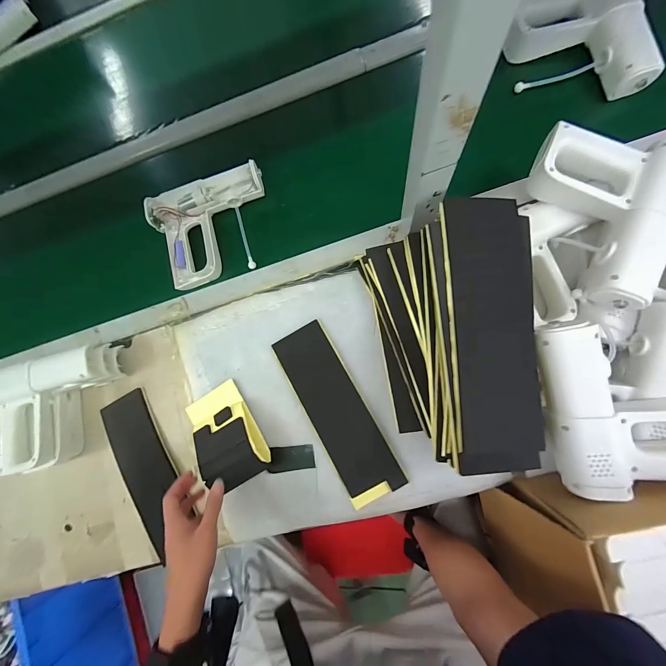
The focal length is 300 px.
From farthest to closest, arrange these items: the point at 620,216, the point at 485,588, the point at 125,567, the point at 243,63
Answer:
the point at 243,63 → the point at 125,567 → the point at 620,216 → the point at 485,588

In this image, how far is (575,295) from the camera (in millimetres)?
423

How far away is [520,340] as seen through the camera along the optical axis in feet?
1.187

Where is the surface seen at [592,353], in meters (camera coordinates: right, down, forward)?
(0.295, 0.023, 0.345)

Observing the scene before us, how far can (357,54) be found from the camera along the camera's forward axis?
1.872 ft

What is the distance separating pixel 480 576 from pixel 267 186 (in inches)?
28.64

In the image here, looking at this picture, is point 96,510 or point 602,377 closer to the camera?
point 602,377

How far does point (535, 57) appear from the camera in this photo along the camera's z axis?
502 mm

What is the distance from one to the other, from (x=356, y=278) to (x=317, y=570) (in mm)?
675

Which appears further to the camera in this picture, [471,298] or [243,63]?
[243,63]

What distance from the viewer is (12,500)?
0.602 meters

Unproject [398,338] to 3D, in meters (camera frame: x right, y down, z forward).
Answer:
(0.100, 0.009, 0.461)

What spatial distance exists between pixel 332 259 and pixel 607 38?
55.0 centimetres

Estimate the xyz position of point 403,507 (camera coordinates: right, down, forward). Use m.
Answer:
(0.111, 0.274, 0.477)

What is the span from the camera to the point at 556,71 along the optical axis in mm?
513

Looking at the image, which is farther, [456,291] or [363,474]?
[363,474]

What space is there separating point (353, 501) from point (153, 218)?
60.2 cm

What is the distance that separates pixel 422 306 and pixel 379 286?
7.9 cm

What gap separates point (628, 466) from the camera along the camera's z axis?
0.350m

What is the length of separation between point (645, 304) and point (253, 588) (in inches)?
30.69

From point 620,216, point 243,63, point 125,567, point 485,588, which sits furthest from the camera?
point 243,63

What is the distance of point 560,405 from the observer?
0.372m

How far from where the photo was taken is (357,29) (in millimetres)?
742
